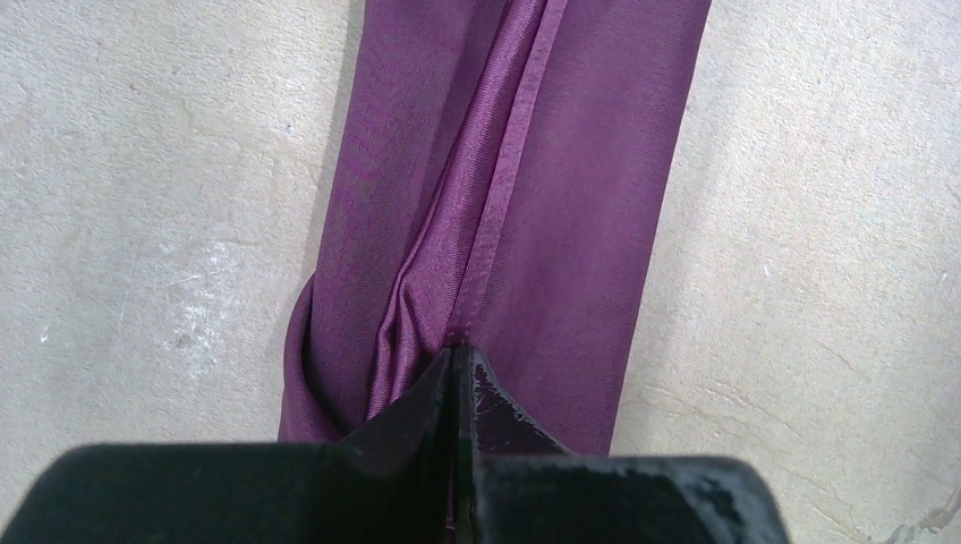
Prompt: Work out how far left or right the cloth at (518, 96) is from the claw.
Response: right by 1.7 centimetres

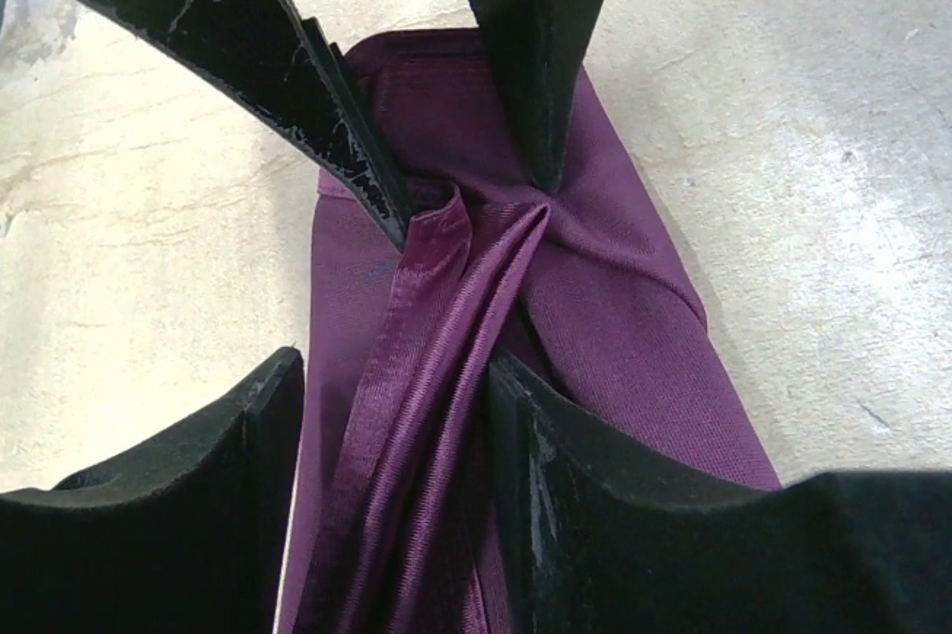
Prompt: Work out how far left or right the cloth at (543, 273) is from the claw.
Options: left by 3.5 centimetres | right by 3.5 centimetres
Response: right by 3.5 centimetres

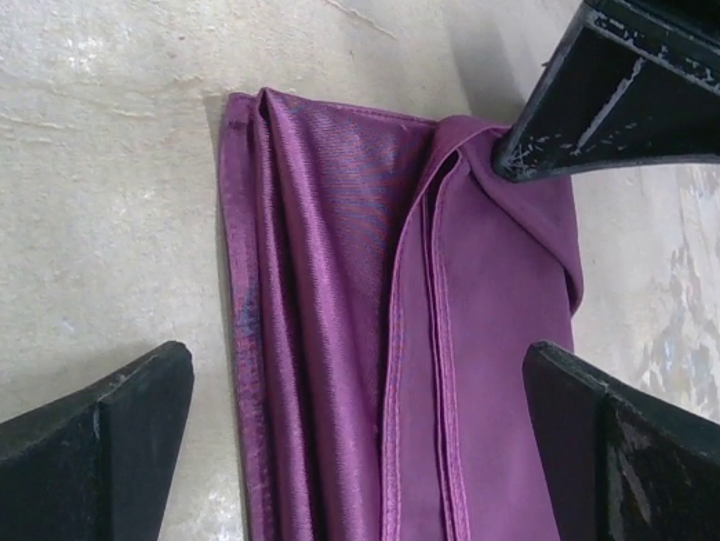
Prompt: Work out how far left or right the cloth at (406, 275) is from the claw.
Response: right by 1.6 centimetres

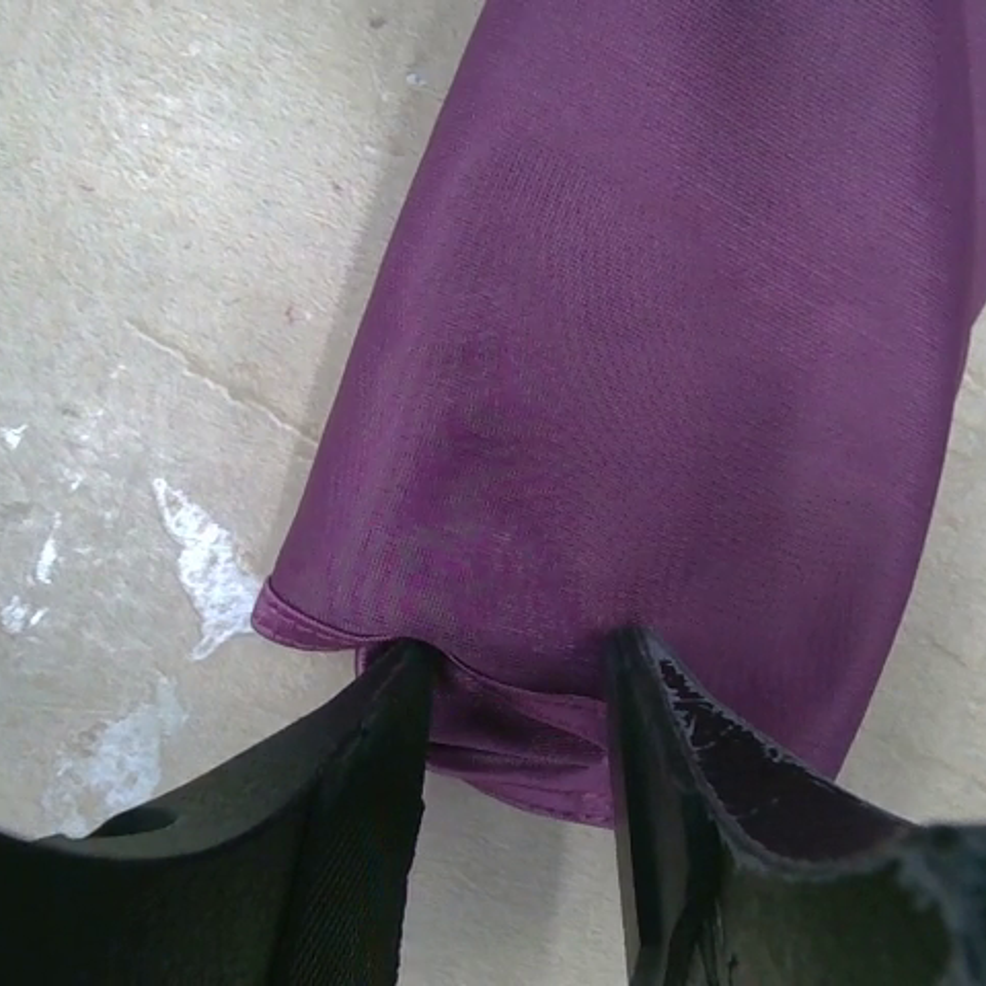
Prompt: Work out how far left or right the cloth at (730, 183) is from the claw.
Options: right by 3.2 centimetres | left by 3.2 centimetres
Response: right by 3.2 centimetres

